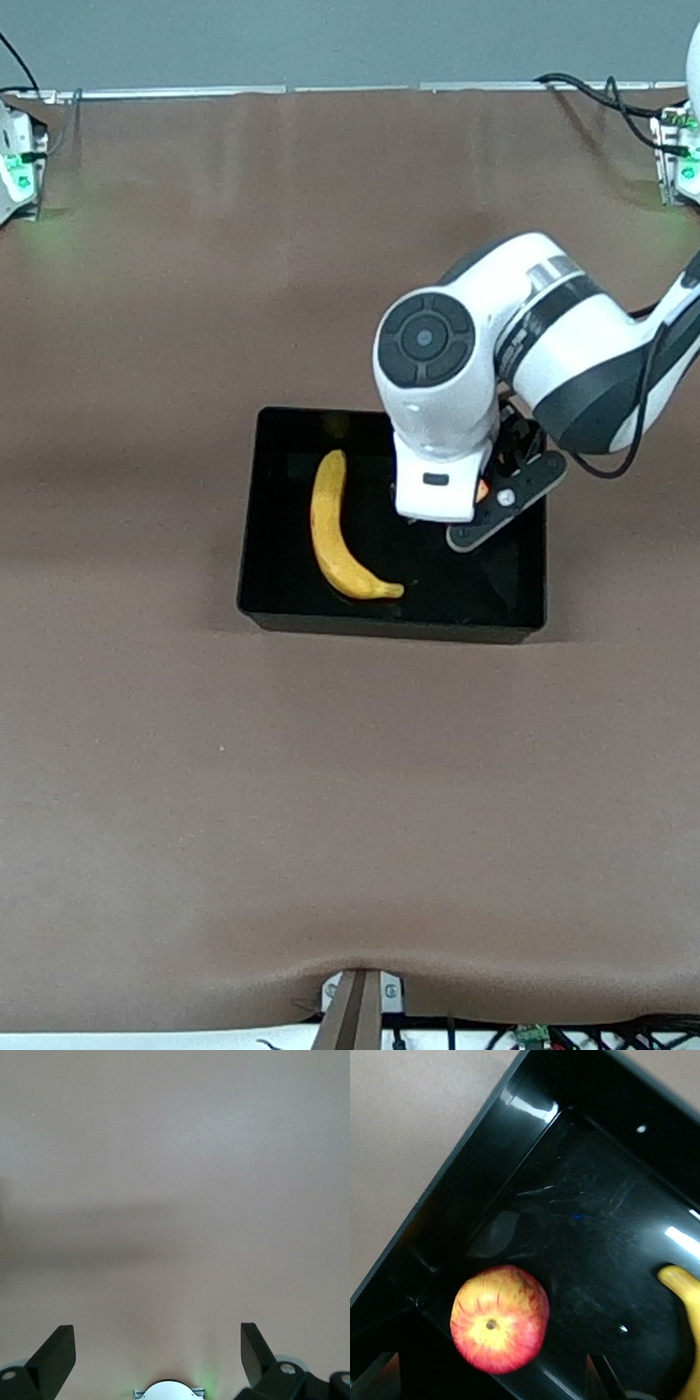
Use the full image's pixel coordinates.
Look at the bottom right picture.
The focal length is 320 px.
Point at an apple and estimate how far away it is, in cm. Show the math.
Position in the image: (500, 1318)
Edge pixels: (454, 1342), (546, 1297)
Size in pixels = √((546 − 454)² + (1342 − 1297)²) = 102 px
Actual size ≈ 7.1 cm
Distance = focal length × actual size / size in pixels = 320 × 7.1 / 102 = 22.3 cm
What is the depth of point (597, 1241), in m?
0.25
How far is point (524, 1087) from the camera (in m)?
0.17
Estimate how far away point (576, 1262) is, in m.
0.26
